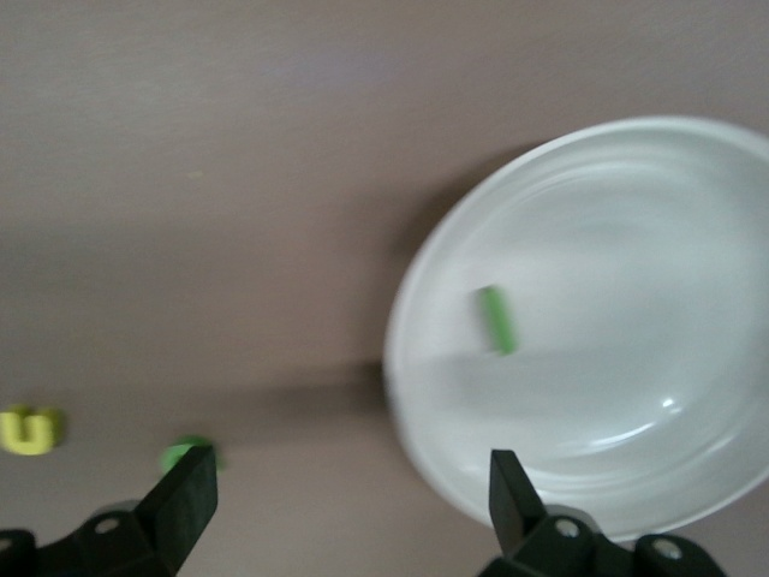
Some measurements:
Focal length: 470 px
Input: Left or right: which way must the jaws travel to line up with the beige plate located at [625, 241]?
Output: right
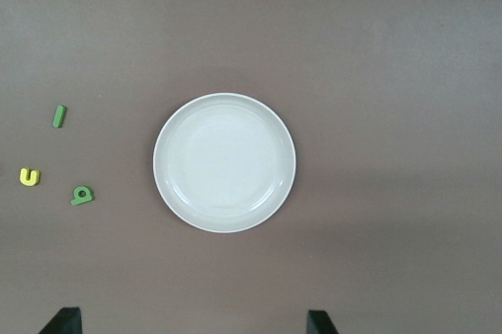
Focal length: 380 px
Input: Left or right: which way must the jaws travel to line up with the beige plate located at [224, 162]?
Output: right
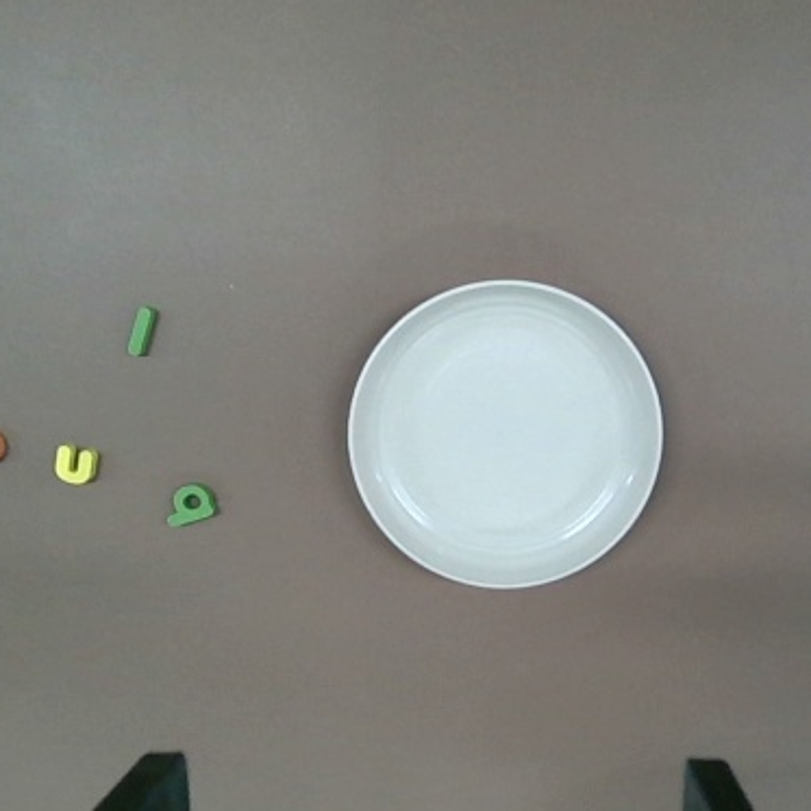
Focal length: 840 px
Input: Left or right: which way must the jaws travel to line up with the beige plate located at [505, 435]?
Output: right
